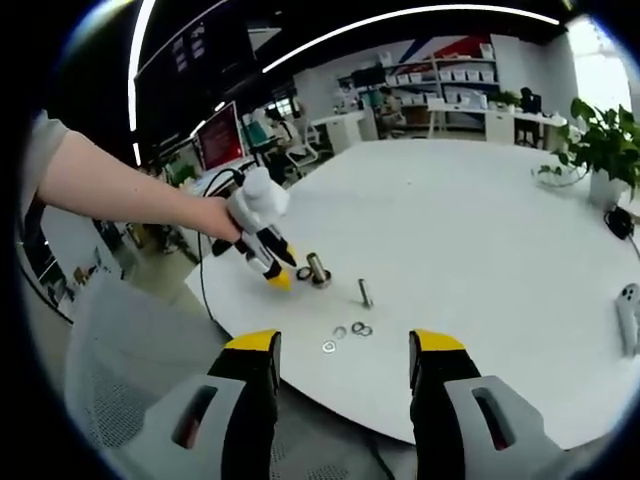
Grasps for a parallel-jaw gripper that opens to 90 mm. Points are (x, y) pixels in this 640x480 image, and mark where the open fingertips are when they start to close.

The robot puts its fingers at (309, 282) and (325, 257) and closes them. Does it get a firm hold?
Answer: Yes

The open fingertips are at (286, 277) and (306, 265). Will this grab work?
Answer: No

